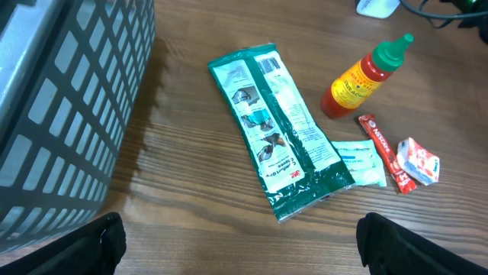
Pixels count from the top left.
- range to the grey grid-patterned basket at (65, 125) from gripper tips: 0.173 meters
